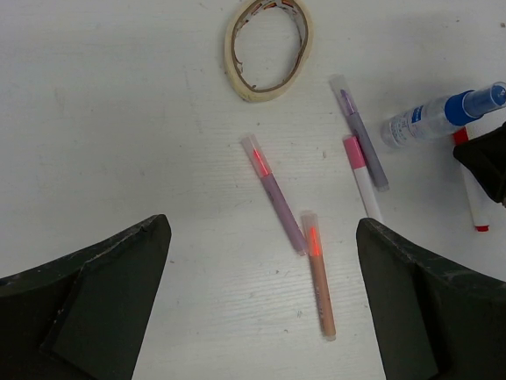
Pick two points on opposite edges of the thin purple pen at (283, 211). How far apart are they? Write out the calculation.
Real size ≈ 12.0 cm
Endpoints: (246, 137), (305, 254)
Size in pixels = √((305 - 246)² + (254 - 137)²) = 131 px
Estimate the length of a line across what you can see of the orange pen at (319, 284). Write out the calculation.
Real size ≈ 12.0 cm
Endpoints: (308, 212), (329, 339)
Size in pixels = √((329 - 308)² + (339 - 212)²) = 129 px
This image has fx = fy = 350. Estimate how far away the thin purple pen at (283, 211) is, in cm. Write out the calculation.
Distance = focal length · real size / size in pixels = 350 · 12.0 / 131 = 32.1 cm
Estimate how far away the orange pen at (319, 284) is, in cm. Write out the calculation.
Distance = focal length · real size / size in pixels = 350 · 12.0 / 129 = 32.6 cm
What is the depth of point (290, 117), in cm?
32.7
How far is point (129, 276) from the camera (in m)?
0.111
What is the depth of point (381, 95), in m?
0.344
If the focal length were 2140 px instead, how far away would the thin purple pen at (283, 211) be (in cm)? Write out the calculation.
Distance = focal length · real size / size in pixels = 2140 · 12.0 / 131 = 196.0 cm
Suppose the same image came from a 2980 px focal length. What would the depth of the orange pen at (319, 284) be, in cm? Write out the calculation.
Distance = focal length · real size / size in pixels = 2980 · 12.0 / 129 = 277.2 cm
